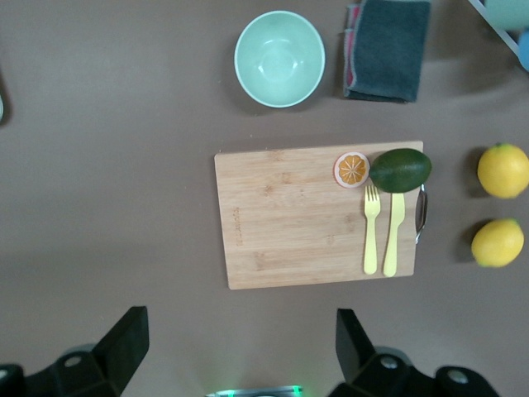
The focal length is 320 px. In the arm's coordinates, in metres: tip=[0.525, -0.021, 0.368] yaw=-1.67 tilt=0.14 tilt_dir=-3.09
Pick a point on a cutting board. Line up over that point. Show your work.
Cutting board: pixel (294, 225)
Spot straight below the gripper: (252, 181)
Offset right in the picture ≈ 0.068 m
Offset up in the picture ≈ -0.077 m
Picture right, in the arm's axes = (cos(yaw), sin(yaw)) = (cos(-1.67), sin(-1.67)) = (-0.099, -0.995)
Picture up, in the arm's axes = (-sin(yaw), cos(yaw)) = (0.995, -0.099)
Move = offset right · picture right + offset up · picture up = 0.068 · (-0.099, -0.995) + (-0.077) · (0.995, -0.099) = (-0.083, -0.060) m
New position = tip + move = (0.525, -0.021) + (-0.083, -0.060) = (0.442, -0.081) m
Distance to move = √((-0.083)² + (-0.060)²) = 0.102 m
Lined up already (within 0.02 m)? 0.102 ≥ 0.02, so no
